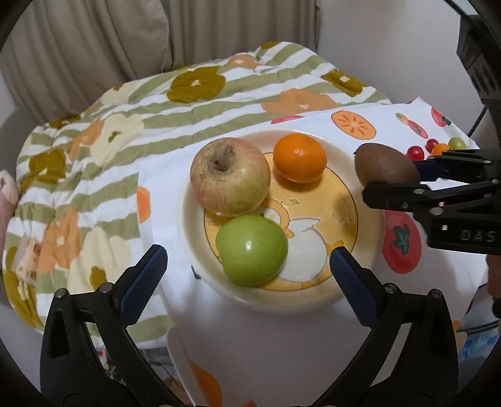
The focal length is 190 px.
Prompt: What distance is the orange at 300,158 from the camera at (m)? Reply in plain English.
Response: Looking through the camera, the orange at 300,158 is about 0.179 meters away.

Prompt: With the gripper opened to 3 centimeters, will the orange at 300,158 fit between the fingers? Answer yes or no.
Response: no

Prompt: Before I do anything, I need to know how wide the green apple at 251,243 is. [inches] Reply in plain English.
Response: The physical width of the green apple at 251,243 comes out to 2.0 inches.

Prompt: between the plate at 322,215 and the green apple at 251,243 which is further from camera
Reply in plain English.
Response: When the plate at 322,215 and the green apple at 251,243 are compared by camera distance, the farther is the plate.

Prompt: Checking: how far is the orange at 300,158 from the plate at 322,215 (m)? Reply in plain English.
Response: The distance separating the orange at 300,158 and the plate at 322,215 is roughly 0.063 meters.

